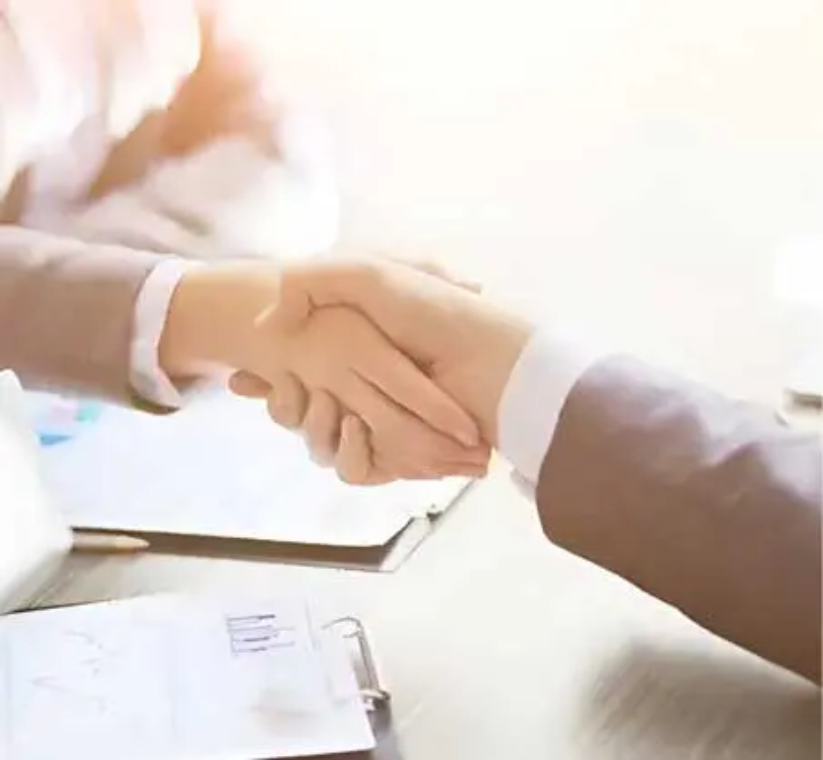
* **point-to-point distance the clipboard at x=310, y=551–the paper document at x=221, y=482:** 0.4 ft.
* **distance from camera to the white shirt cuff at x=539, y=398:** 5.0 ft.
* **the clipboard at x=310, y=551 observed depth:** 5.4 ft.
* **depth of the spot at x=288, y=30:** 7.2 ft.
